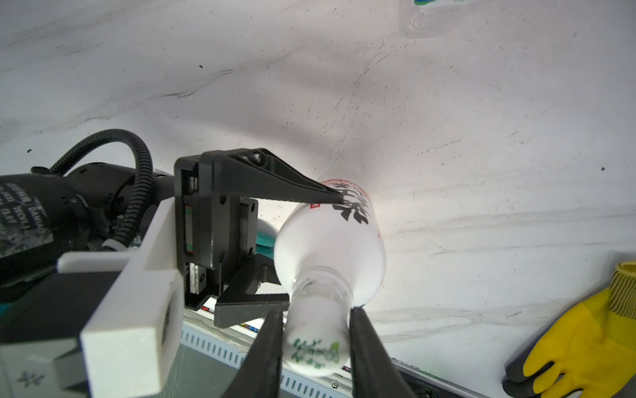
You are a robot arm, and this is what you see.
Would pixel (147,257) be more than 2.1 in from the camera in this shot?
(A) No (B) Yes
(B)
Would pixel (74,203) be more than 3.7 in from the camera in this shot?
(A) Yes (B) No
(A)
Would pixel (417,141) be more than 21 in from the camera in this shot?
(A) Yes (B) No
(B)
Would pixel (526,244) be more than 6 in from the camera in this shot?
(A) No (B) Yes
(B)
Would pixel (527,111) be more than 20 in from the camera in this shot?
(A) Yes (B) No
(B)
